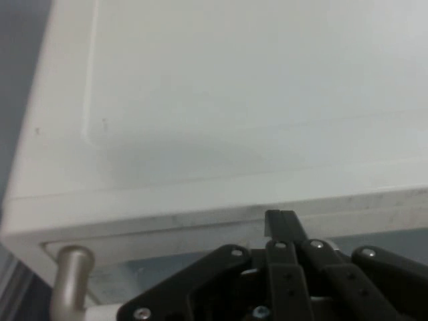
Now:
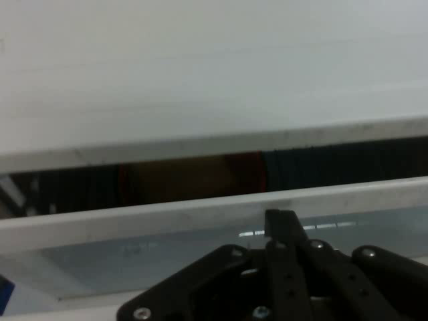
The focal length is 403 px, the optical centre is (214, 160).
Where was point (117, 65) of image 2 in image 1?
[201, 140]
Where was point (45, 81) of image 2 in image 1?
[144, 155]
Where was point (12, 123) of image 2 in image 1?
[122, 193]
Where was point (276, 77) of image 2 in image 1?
[337, 148]
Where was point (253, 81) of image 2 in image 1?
[317, 152]
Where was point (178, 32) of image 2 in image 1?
[249, 109]
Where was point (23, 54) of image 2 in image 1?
[124, 132]
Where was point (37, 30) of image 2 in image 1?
[133, 110]
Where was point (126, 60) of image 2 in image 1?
[207, 135]
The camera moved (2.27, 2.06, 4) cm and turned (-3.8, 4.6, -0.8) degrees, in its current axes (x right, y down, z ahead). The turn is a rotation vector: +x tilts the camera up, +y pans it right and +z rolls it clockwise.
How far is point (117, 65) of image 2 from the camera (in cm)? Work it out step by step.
In image 1: (201, 140)
Lens distortion: small
Without the rotation = (201, 140) rotated by (3.8, -4.6, 0.8) degrees = (169, 112)
Disparity in x = 169 - 117 = 52 px
Pixels from centre = 169 - 214 = -45 px
Depth = (focal length * move right - pixels from centre * move ahead) / disparity = (403 * 2.27 - (-45) * 4) / 52 = (914.81 - (-180)) / 52 = 1094.81 / 52 = 21.1 cm
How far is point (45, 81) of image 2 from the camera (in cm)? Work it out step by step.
In image 1: (144, 155)
Lens distortion: small
Without the rotation = (144, 155) rotated by (3.8, -4.6, 0.8) degrees = (110, 127)
Disparity in x = 110 - 45 = 65 px
Pixels from centre = 110 - 214 = -104 px
Depth = (focal length * move right - pixels from centre * move ahead) / disparity = (403 * 2.27 - (-104) * 4) / 65 = (914.81 - (-416)) / 65 = 1330.81 / 65 = 20.5 cm
